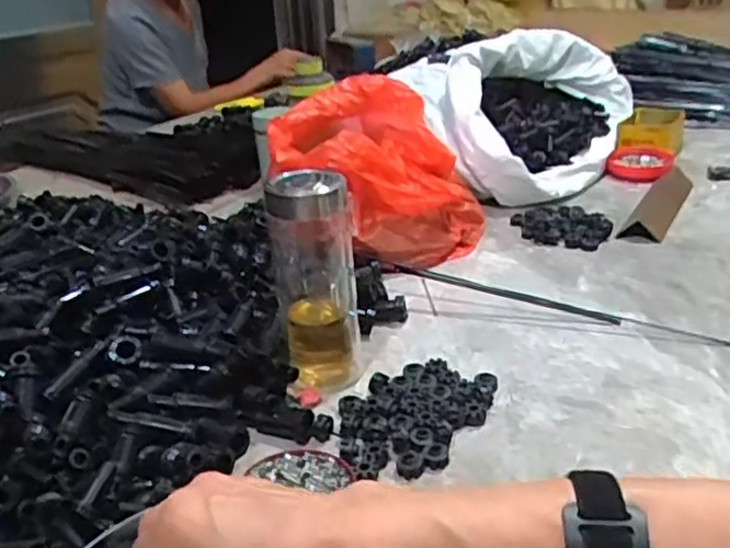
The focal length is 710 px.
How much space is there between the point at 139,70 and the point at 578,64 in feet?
3.315

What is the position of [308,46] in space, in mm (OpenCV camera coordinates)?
(-225, -907, 2846)

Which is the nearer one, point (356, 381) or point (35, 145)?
point (356, 381)

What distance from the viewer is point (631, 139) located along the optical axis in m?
1.013

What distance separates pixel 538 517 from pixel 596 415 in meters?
0.229

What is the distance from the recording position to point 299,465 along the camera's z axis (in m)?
0.498

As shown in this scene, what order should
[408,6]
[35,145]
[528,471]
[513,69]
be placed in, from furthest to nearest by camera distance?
[408,6], [35,145], [513,69], [528,471]

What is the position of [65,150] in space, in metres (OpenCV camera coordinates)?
(-0.516, -0.212, 1.227)

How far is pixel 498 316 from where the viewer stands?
2.248 feet

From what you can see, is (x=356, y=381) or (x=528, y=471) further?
(x=356, y=381)

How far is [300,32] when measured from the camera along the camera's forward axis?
283.0 cm

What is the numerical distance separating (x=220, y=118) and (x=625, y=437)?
1067 mm

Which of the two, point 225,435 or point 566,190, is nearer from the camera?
point 225,435

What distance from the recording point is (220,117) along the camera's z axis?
1377 millimetres

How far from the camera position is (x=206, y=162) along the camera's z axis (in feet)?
3.396

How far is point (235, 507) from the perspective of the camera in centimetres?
34.8

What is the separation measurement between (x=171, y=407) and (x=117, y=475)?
78 mm

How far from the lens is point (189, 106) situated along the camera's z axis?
1651 mm

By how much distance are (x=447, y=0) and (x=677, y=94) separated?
1270 mm

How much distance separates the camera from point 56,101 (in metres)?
2.029

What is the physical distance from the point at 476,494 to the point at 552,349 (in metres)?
0.298

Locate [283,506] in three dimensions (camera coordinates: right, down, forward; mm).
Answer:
(-40, 113, 347)

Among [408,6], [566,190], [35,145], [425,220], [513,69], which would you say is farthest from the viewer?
[408,6]
